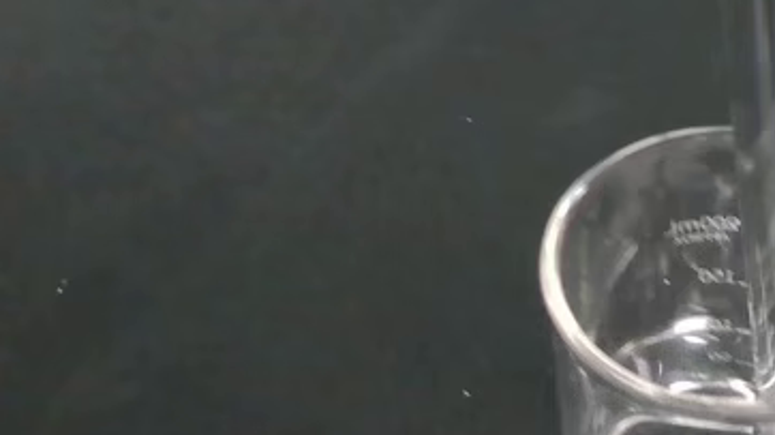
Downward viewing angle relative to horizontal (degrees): 47
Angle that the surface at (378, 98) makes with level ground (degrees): 0
